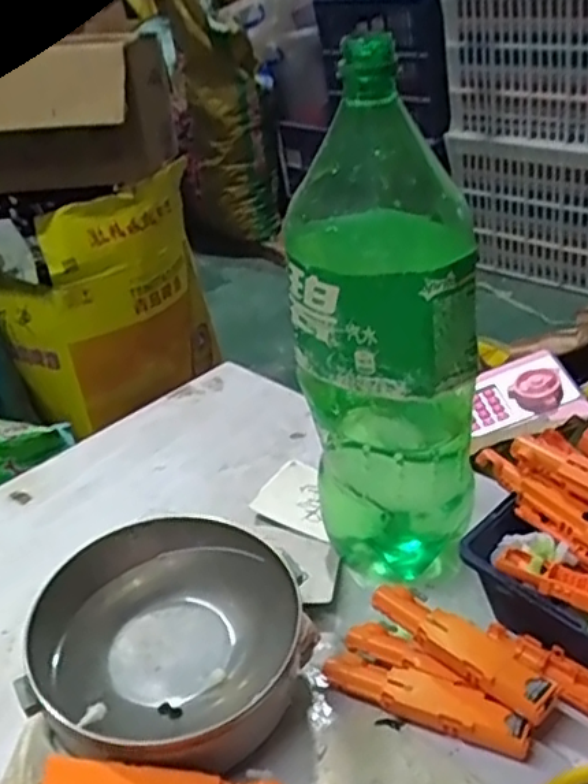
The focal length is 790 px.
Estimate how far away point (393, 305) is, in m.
0.429
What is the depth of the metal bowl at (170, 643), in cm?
44.5
